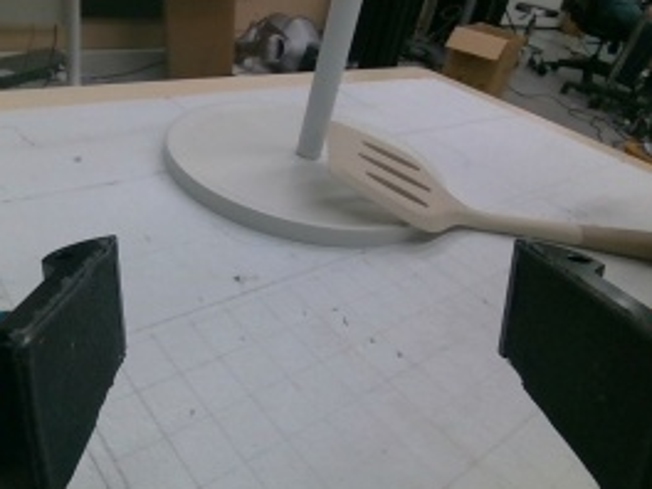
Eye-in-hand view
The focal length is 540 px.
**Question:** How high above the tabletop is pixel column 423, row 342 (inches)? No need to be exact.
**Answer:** Approx. 0 in

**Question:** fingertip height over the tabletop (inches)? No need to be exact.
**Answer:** Approx. 4 in

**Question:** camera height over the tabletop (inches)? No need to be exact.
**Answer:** Approx. 7 in

